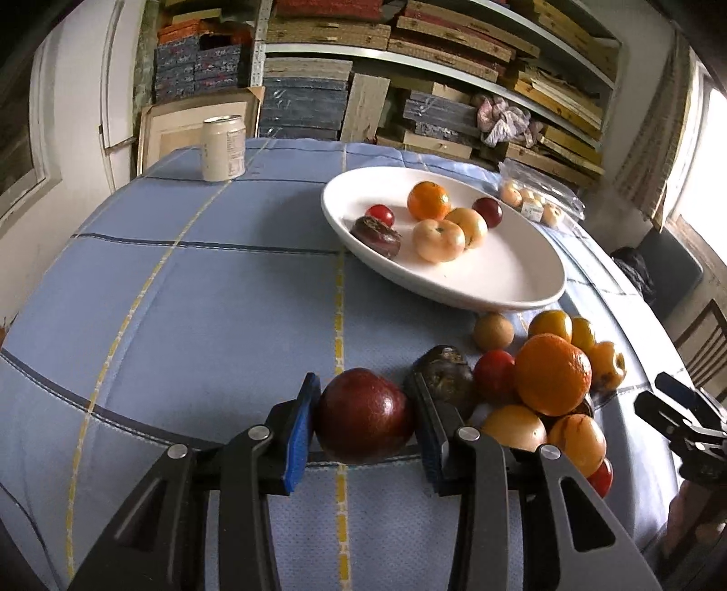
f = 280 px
Please tell me the depth of the pale drink can seen at (224, 148) as seen from the camera.
=> Approximately 28 cm.
Find how much deeper the orange seen at (428, 200) is than the dark red round fruit seen at (364, 416) in this image.
=> Approximately 17 cm.
The spot at pixel (488, 355) closer than the white oval plate seen at (500, 282)?
=> Yes.
Checking: how far is the spot at pixel (172, 436) from my camera right now?
=> Approximately 11 cm.
What's the camera depth reading for the spot at pixel (184, 455)?
=> Approximately 6 cm.
Is the spot at pixel (419, 313) in front of the spot at pixel (404, 181), as seen from the camera?
=> Yes.
Please determine whether the spot at pixel (219, 237) is closer to the camera than the spot at pixel (309, 215).
=> Yes.
